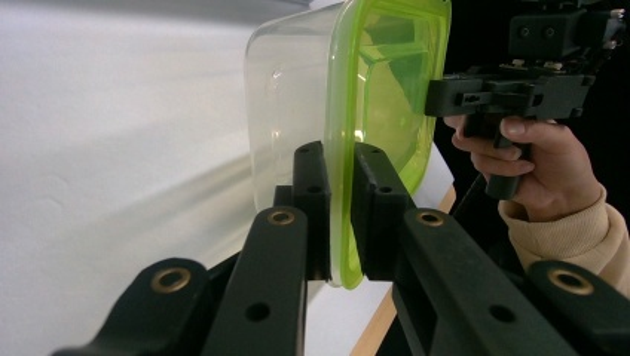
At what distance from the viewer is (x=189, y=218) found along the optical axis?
175 mm

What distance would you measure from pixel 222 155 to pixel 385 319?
195mm

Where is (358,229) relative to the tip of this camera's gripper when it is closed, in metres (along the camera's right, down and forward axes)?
(0.008, 0.020, -0.011)

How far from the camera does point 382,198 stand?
8.3 cm

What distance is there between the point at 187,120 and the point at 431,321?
182mm

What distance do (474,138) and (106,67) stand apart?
10.42 inches

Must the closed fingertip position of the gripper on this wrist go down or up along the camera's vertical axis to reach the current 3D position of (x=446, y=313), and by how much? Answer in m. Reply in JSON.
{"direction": "down", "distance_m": 0.028}

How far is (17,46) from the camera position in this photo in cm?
15.1

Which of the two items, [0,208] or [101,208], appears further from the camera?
[101,208]

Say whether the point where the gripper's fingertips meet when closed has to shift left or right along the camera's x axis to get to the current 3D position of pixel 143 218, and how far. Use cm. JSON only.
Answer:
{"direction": "left", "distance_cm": 8.9}

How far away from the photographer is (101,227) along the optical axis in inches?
5.67

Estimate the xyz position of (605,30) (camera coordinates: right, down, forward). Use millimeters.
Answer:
(192, -98, 213)

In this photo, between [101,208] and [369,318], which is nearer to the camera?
[101,208]

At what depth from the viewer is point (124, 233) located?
0.149m

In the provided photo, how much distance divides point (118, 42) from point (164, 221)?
113 millimetres

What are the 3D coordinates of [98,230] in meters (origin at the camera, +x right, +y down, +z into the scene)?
(-0.097, 0.023, 0.143)

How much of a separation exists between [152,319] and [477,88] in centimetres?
22.6

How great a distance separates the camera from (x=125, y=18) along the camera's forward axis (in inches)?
7.83

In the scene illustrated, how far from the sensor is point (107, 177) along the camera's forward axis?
0.155m

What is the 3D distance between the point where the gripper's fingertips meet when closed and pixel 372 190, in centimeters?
2.6

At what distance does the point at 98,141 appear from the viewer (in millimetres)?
159

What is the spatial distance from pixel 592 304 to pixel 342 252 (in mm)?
76

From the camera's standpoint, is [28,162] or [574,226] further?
[574,226]

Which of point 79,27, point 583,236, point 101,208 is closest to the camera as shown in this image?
point 101,208

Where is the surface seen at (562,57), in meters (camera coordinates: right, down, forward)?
(0.173, -0.085, 0.224)

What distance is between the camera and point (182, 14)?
23.5 cm

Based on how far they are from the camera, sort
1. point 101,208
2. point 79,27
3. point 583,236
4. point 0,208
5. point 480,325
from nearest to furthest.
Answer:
point 480,325 → point 0,208 → point 101,208 → point 79,27 → point 583,236
